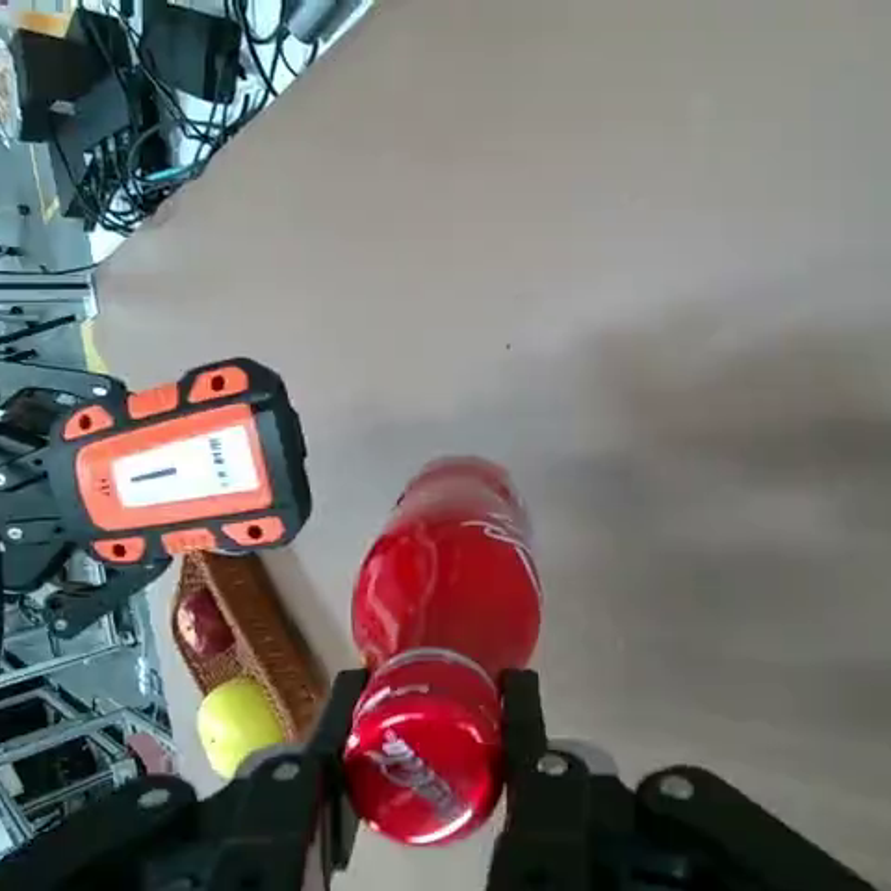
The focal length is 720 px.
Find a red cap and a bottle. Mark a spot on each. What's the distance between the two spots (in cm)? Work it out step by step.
Red cap: pixel (424, 743), depth ≈ 11.6 cm
Bottle: pixel (448, 589), depth ≈ 16.7 cm
Difference across the image ≈ 1.5 cm
Depth difference = 16.7 − 11.6 = 5.1 cm
Distance = √(difference across the image² + depth difference²) = √(1.5² + 5.1²) = 5.3 cm
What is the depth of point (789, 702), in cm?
40.2
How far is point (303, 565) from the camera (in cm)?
77.5
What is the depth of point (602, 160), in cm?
43.7
